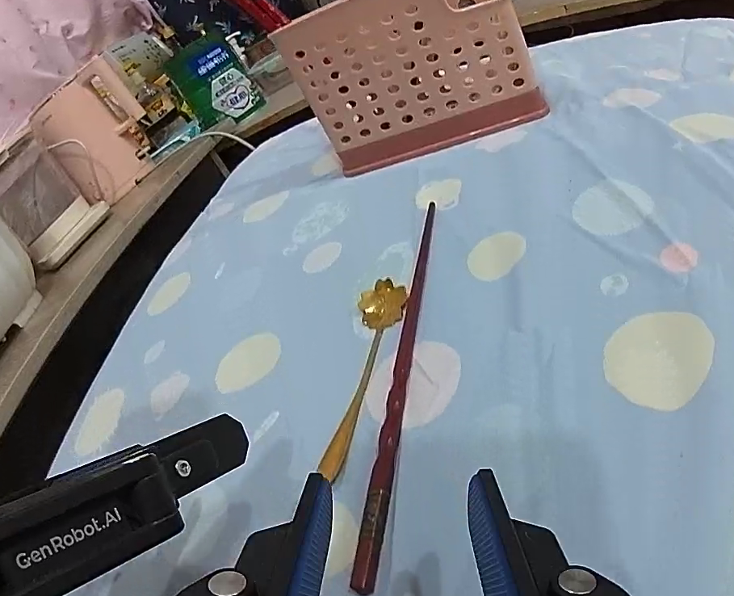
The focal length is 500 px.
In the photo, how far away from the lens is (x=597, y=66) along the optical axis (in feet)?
1.325

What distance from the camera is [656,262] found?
0.657ft

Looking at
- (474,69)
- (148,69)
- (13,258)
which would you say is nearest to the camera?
(474,69)

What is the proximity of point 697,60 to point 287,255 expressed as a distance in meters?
0.399

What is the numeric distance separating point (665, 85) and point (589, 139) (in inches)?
4.48

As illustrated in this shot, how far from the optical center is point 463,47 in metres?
0.344

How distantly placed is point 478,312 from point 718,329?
11.0 centimetres

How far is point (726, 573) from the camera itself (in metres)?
0.100

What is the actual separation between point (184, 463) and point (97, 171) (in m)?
0.791

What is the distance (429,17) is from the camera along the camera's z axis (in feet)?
1.082

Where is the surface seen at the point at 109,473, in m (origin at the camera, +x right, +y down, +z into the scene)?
(-0.057, 0.036, 0.094)

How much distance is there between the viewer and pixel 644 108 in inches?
12.04

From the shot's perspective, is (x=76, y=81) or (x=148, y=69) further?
(x=148, y=69)

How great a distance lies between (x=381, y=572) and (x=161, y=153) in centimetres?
93.0

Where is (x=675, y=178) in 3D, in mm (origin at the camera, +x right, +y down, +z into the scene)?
(168, -72, 234)

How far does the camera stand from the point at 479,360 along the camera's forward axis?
20.8 centimetres

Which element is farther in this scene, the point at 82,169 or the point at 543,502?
the point at 82,169

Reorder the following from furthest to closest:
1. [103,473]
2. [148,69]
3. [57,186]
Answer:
[148,69]
[57,186]
[103,473]

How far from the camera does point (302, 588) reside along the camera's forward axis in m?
0.079

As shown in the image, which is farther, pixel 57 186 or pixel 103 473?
pixel 57 186

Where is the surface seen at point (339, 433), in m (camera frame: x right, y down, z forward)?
(-0.012, 0.059, 0.214)

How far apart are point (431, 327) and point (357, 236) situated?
0.121 meters

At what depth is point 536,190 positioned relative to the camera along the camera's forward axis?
0.284 metres
